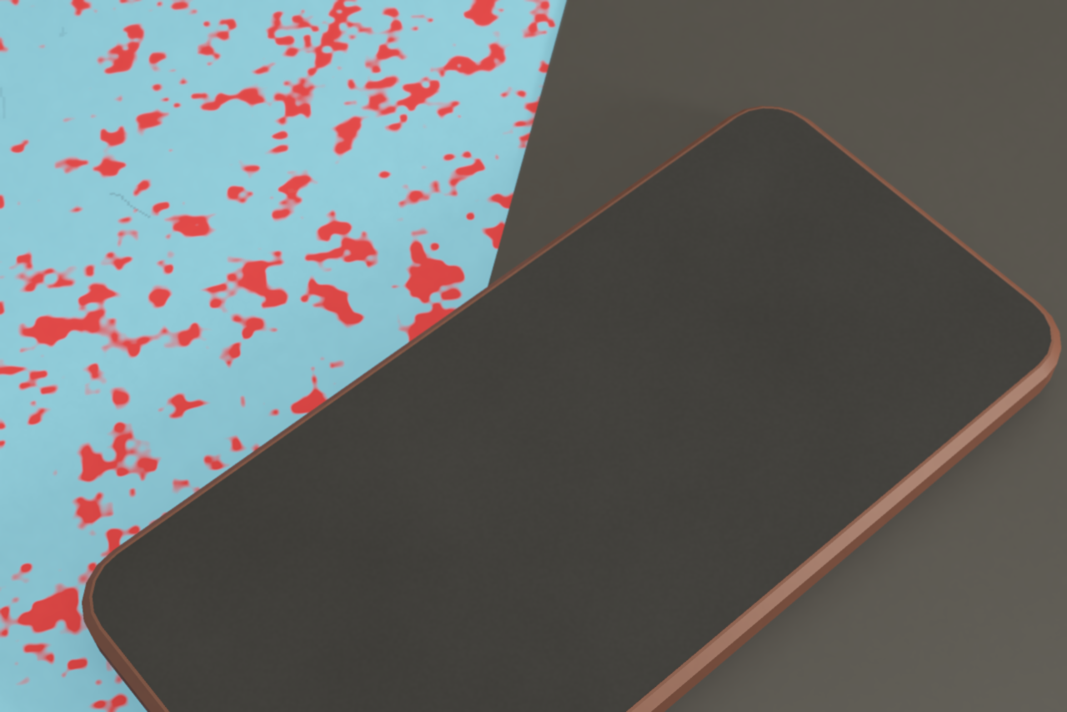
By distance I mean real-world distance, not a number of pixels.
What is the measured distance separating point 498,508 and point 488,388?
0.88 inches

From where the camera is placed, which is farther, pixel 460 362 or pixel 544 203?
pixel 544 203

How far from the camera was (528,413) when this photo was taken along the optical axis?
0.954 feet

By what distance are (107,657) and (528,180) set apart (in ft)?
0.381

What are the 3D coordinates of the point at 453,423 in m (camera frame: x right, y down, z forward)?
(-0.013, 0.011, 0.290)

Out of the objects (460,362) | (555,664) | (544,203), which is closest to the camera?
(555,664)

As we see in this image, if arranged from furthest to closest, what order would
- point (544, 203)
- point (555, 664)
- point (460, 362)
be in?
point (544, 203)
point (460, 362)
point (555, 664)

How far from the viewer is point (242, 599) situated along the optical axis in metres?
0.273

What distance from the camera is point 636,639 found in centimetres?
26.9

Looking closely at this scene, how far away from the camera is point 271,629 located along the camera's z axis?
0.887 feet

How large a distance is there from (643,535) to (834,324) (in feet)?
0.170

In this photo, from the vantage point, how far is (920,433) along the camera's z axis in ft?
0.944

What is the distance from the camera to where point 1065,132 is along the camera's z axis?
1.090 feet

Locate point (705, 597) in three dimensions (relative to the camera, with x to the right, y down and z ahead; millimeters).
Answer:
(26, 37, 272)

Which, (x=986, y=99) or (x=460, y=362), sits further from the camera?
(x=986, y=99)

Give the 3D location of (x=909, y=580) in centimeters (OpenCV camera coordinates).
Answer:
(6.0, 3.6, 28.2)

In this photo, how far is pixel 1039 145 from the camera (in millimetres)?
331

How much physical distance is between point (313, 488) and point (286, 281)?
0.049 meters

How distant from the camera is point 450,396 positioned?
11.53 inches

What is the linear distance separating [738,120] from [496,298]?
0.192 ft

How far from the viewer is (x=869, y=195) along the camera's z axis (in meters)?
0.314

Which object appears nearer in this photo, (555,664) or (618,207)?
(555,664)
